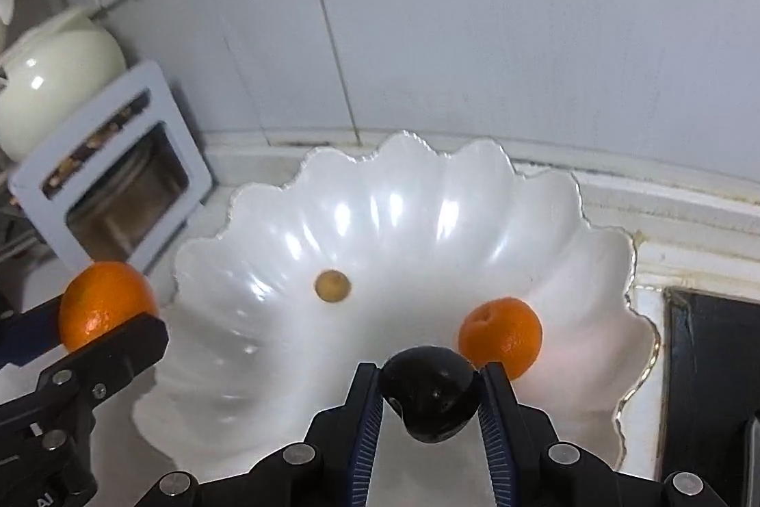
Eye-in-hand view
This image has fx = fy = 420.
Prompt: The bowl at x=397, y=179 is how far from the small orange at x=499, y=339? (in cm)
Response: 14.6

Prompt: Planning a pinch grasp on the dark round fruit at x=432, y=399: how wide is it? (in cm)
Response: 2.5

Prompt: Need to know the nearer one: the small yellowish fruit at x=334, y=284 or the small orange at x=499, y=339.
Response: small orange

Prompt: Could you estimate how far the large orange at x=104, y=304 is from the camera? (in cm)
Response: 11.5

